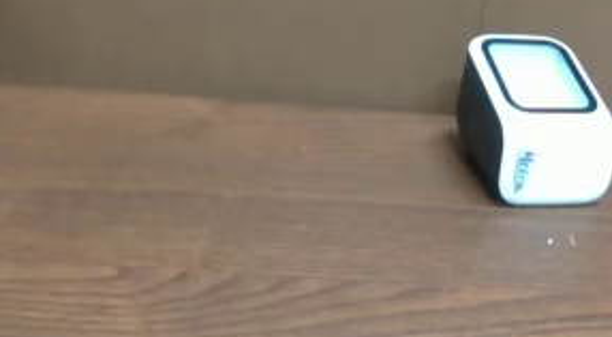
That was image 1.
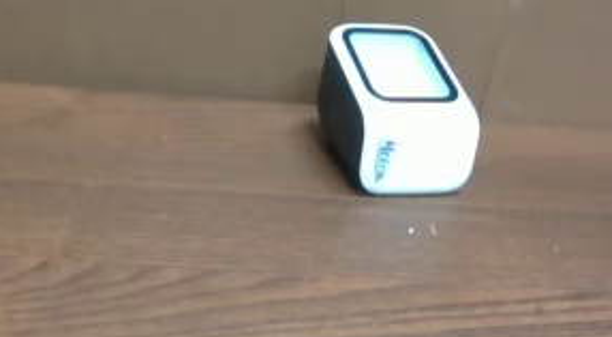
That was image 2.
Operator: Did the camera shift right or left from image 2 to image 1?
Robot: Left
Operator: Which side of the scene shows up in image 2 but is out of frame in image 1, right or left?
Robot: Right
